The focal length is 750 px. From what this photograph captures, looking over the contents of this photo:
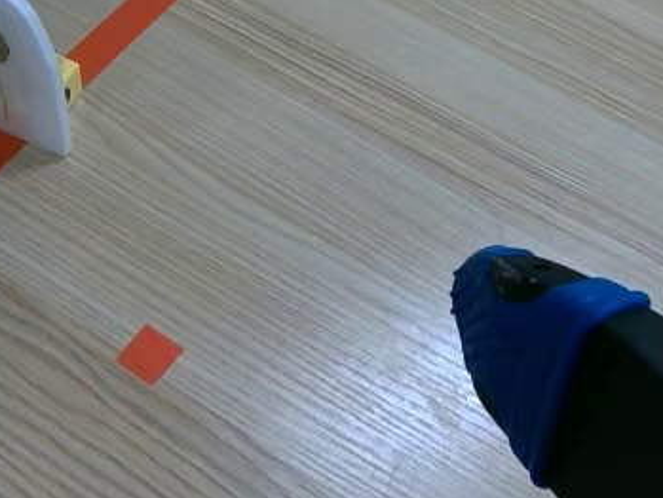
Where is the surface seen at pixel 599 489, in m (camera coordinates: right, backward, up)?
(0.032, -0.093, -0.029)

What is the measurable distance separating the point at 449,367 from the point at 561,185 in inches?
4.81

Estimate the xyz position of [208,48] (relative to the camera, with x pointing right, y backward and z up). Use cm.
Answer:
(-6.4, -38.2, 10.4)

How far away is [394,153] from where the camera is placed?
37.3 centimetres

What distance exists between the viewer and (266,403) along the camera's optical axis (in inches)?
11.77

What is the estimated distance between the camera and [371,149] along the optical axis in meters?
0.372

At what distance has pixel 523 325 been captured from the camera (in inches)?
4.05

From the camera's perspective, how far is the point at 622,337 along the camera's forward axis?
0.288ft

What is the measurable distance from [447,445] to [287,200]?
129 mm

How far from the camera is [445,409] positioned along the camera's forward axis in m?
0.314

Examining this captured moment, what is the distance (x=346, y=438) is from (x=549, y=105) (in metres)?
0.219

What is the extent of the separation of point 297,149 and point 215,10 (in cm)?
9.8

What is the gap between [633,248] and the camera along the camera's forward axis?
1.232ft

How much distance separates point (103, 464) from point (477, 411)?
0.154 metres

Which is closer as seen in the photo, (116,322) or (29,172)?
(116,322)

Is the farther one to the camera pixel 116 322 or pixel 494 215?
pixel 494 215

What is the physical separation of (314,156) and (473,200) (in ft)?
0.264

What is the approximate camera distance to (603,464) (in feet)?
0.300

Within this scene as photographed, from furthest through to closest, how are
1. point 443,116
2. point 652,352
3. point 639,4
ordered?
point 639,4, point 443,116, point 652,352

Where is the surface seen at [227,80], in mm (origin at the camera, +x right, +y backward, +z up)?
(-53, -374, 85)

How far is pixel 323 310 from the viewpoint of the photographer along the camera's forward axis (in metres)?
0.325

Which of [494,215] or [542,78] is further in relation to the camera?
[542,78]

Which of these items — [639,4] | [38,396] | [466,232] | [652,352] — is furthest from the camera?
[639,4]
